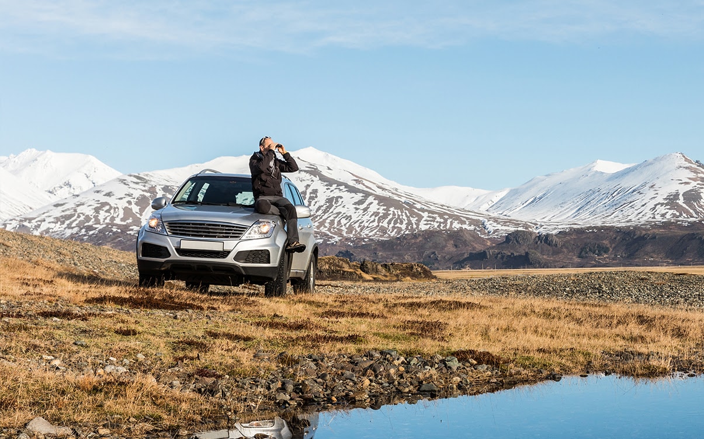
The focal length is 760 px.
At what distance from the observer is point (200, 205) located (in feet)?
59.5

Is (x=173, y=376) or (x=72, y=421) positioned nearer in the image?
(x=72, y=421)

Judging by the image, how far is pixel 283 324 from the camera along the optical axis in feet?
50.0

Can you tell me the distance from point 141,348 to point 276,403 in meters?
3.17

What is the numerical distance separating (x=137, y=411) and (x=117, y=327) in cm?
528

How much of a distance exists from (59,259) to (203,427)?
33.1m

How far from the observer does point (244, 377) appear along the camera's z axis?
10422 millimetres

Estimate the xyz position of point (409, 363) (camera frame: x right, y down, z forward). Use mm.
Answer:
(899, 2238, 11836)

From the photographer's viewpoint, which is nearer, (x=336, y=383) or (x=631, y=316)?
(x=336, y=383)

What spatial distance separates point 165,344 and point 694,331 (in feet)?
40.5

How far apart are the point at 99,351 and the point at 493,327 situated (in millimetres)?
8922

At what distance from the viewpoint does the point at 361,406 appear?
966 cm

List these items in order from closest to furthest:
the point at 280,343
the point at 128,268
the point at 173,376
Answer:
the point at 173,376, the point at 280,343, the point at 128,268

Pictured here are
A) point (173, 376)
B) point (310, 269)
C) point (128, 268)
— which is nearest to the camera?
point (173, 376)

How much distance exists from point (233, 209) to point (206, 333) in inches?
184

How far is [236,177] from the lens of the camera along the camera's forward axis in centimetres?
1919

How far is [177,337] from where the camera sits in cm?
1301

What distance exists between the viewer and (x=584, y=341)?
15.5 meters

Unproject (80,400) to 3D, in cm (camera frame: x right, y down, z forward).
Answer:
(-300, 200, 842)

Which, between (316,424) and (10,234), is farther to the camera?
(10,234)

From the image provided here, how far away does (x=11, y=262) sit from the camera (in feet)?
90.4

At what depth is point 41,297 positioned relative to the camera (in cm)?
1670

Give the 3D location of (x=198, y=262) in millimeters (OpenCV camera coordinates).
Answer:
(-3376, 956, 16734)
